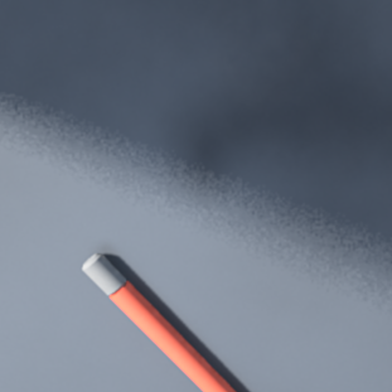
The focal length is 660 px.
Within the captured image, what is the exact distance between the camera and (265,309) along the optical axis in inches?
8.43

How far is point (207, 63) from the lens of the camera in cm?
19.0

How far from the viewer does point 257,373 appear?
0.733 feet

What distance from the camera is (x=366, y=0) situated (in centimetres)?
17.5

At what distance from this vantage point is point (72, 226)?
21.6 cm

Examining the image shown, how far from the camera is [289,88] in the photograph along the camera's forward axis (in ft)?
0.615

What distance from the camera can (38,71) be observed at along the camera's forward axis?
7.88 inches

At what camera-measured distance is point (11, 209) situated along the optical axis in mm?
218

